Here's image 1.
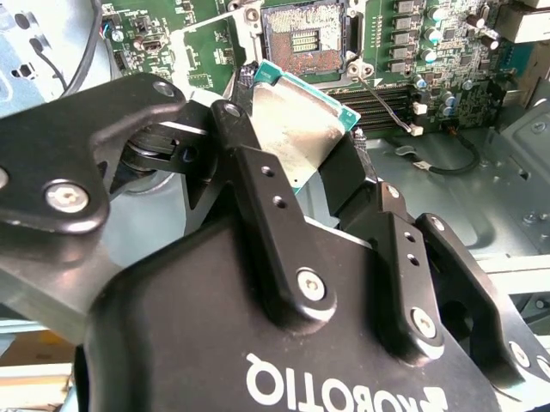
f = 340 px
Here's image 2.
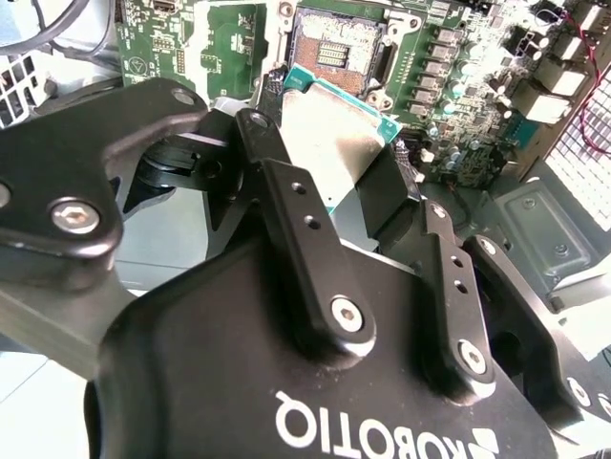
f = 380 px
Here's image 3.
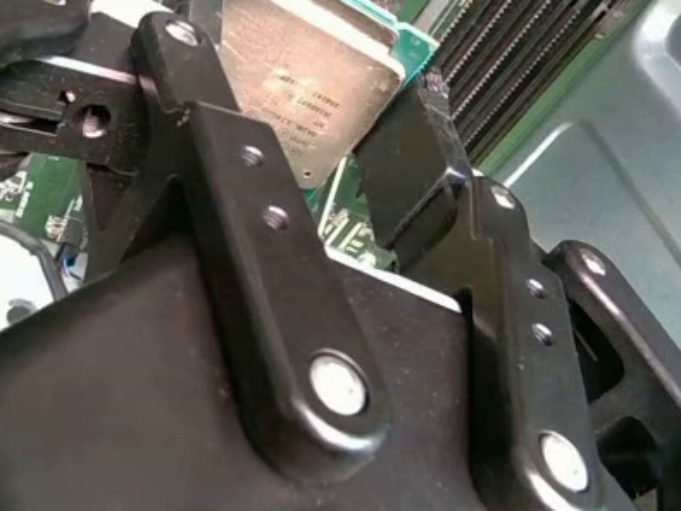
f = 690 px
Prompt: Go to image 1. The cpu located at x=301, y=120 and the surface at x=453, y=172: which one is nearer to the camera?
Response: The cpu located at x=301, y=120

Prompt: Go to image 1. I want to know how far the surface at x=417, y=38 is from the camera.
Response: About 234 mm

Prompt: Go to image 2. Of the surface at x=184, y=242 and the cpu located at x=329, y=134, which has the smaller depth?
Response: The cpu located at x=329, y=134

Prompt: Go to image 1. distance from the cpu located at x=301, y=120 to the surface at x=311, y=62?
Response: About 139 mm

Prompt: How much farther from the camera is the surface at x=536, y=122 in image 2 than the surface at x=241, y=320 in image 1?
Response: 211 mm

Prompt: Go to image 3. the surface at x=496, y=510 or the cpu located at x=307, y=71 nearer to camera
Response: The surface at x=496, y=510

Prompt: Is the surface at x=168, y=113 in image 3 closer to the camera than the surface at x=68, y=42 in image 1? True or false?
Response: True

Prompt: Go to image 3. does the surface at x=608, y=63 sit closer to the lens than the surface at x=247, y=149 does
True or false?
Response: False

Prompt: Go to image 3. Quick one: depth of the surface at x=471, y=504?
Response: About 66 mm

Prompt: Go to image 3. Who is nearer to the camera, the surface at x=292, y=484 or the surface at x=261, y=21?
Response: The surface at x=292, y=484

